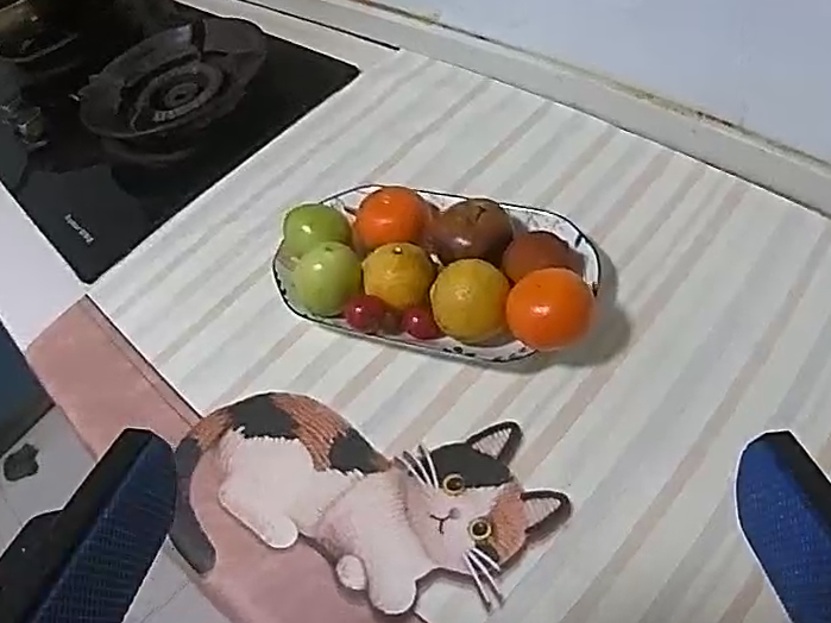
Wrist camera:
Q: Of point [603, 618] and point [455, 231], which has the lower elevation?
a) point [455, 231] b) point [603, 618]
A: b)
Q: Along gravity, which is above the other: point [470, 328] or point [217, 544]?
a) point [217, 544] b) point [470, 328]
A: b)
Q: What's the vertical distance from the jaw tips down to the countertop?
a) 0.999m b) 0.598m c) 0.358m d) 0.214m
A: c)
